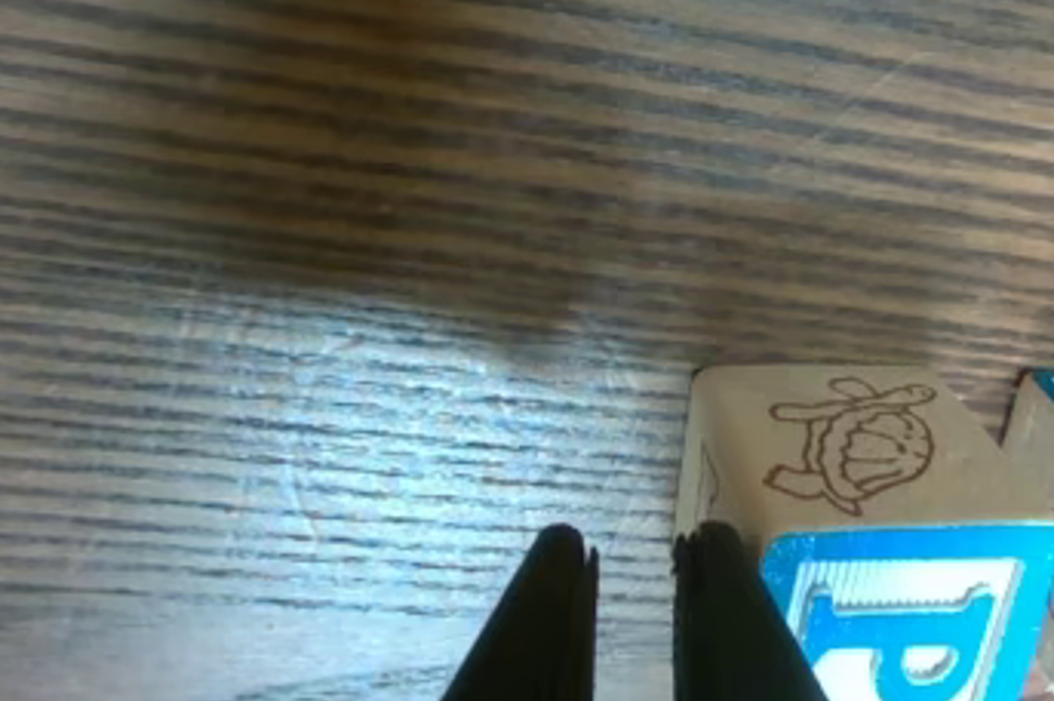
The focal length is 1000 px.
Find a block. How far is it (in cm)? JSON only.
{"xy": [846, 465], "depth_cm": 10.2}
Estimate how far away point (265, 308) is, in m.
0.106
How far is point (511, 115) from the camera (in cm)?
10.3
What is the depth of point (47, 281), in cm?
10.2
